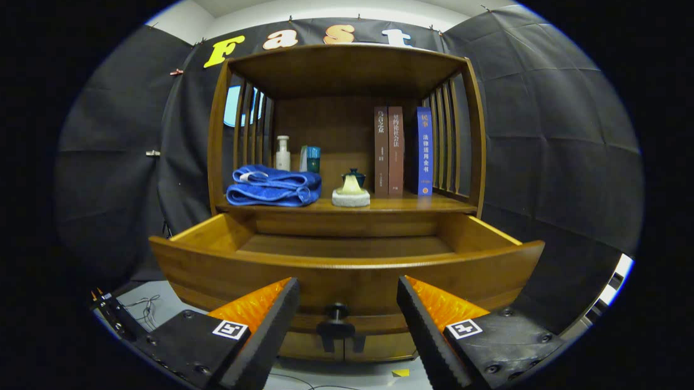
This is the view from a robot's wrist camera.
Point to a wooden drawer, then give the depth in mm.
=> x=346, y=266, 157 mm
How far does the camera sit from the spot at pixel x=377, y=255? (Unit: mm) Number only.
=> 368
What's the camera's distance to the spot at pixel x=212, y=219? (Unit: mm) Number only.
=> 313
